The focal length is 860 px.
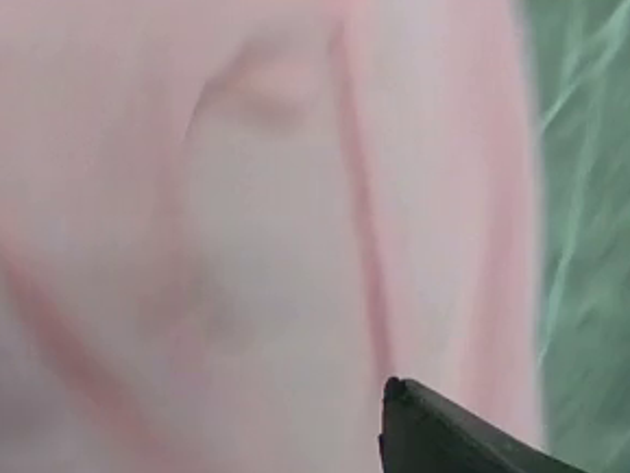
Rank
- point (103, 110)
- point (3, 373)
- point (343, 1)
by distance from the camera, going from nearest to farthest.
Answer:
point (3, 373)
point (103, 110)
point (343, 1)

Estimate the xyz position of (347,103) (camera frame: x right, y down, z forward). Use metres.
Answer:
(0.010, -0.046, 0.310)

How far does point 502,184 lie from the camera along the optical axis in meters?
0.363

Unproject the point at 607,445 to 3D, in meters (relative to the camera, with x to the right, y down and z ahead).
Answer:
(0.129, 0.094, 0.402)

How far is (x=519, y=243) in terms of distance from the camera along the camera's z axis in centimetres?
36.9

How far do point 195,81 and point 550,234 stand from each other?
0.179 m

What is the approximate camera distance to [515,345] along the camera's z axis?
0.355 metres

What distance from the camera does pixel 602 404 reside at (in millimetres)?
400

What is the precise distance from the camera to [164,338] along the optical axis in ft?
0.876

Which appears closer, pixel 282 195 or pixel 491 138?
pixel 282 195

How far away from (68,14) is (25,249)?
7.2 centimetres

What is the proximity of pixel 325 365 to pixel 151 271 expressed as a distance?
76 mm

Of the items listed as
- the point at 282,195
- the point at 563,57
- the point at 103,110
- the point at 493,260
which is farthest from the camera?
the point at 563,57

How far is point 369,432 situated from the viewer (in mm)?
315

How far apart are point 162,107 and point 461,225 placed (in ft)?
0.436

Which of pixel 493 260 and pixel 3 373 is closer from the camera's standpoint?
pixel 3 373

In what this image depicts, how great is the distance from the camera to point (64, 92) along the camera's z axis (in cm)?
25.0

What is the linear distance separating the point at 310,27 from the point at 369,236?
77 millimetres

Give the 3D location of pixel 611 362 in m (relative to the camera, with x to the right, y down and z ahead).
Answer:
(0.130, 0.057, 0.404)

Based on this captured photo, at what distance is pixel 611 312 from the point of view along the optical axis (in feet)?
1.328

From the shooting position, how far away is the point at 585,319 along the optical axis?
1.293 feet

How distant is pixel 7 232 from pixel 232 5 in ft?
0.355

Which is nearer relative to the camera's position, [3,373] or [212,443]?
[3,373]
